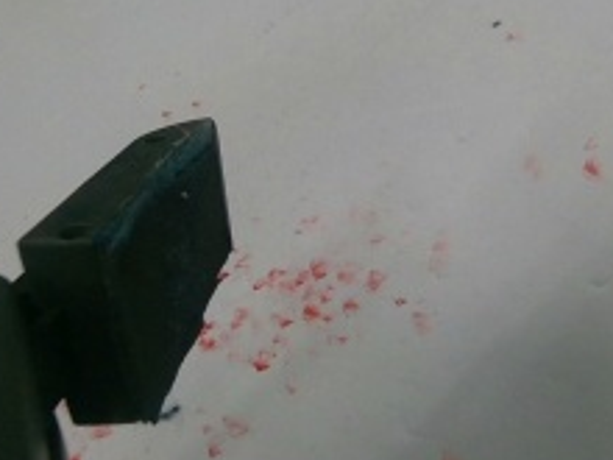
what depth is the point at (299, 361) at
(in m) 0.149m
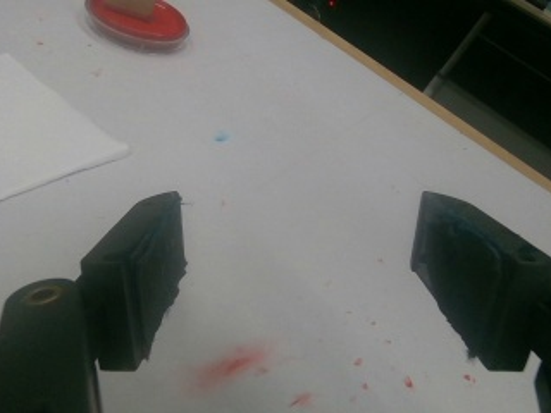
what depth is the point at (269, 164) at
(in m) 0.252m
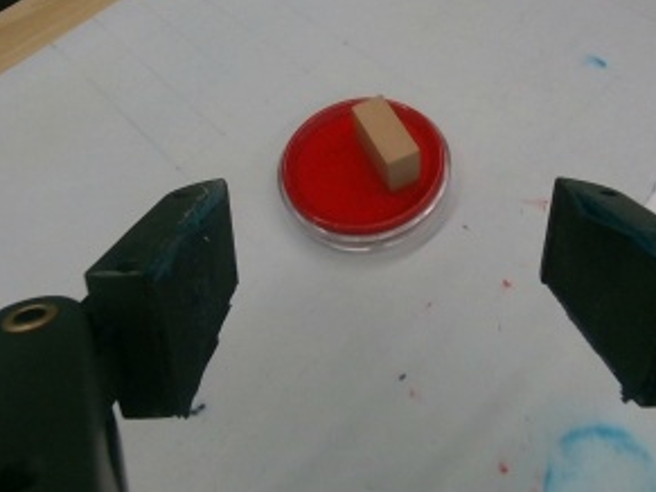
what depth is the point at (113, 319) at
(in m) 0.077m
